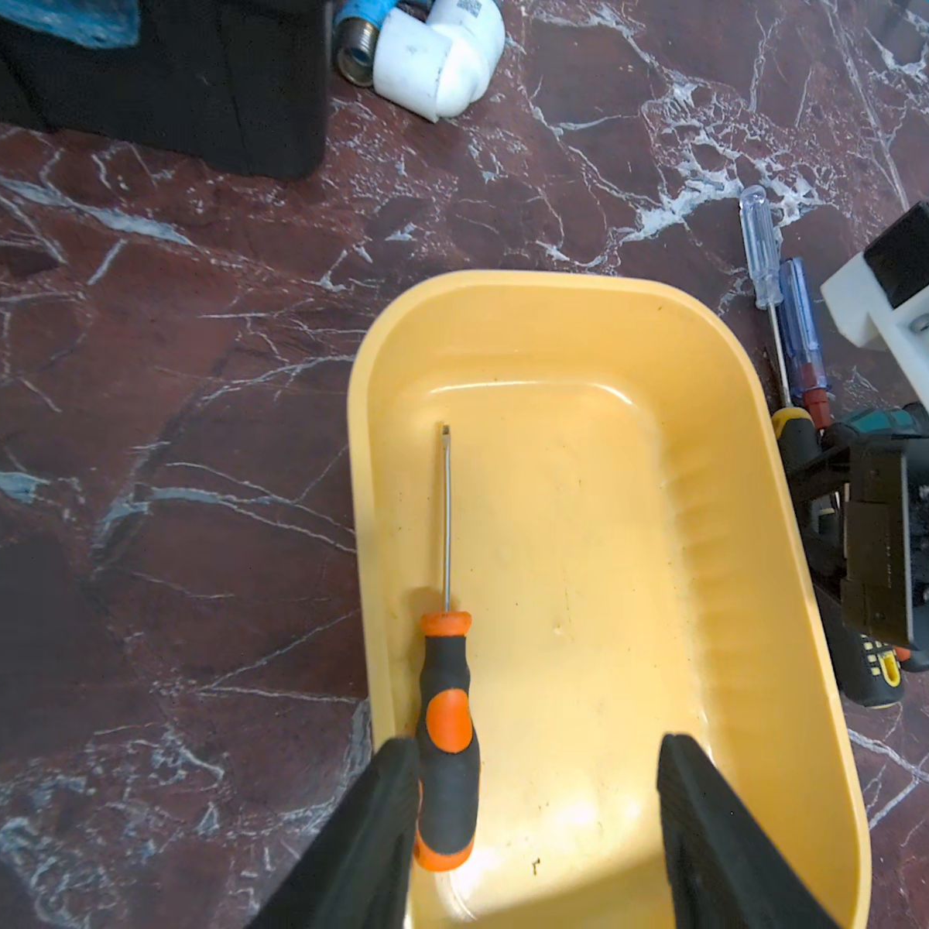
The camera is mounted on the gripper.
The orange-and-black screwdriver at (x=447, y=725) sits 101 millimeters from the gripper's fingertips.
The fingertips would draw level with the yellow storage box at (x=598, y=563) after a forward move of 132 millimeters.
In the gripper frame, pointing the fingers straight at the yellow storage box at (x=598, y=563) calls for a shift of 29 millimeters to the right and 60 millimeters down.
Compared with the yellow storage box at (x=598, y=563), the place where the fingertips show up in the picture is lower.
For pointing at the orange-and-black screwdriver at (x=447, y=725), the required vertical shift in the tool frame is down.
